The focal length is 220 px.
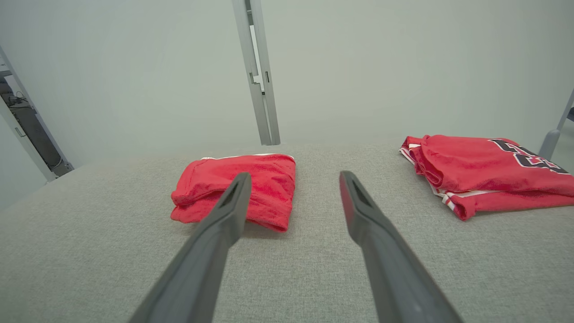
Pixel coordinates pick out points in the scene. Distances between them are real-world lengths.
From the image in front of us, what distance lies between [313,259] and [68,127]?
1261 millimetres

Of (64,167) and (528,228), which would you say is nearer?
(528,228)

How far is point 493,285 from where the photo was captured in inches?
7.57

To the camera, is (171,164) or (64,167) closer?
(171,164)

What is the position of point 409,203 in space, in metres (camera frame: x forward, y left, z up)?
(0.289, -0.162, -0.056)

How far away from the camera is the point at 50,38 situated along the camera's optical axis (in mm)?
764

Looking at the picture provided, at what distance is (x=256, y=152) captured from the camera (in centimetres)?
48.8

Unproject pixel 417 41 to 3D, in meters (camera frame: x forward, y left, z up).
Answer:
(0.639, -0.387, 0.353)

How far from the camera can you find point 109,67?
796mm

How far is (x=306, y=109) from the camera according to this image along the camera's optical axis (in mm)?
783

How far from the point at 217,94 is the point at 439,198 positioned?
0.74 metres

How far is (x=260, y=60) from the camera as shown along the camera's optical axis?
725 mm

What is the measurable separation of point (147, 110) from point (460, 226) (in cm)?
100.6

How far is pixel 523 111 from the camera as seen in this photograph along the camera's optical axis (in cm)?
68.6

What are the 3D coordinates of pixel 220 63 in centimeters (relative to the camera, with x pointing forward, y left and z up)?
(74.3, 22.1, 33.1)

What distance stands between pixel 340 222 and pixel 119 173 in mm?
486

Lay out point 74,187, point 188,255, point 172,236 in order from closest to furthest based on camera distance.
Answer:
point 188,255, point 172,236, point 74,187

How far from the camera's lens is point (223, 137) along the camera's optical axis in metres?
0.88

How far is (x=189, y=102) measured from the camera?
824mm

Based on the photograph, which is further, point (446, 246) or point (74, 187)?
point (74, 187)

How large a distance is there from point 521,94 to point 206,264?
1.00m

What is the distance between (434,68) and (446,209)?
0.58 meters

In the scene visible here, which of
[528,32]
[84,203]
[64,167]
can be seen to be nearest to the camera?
[84,203]
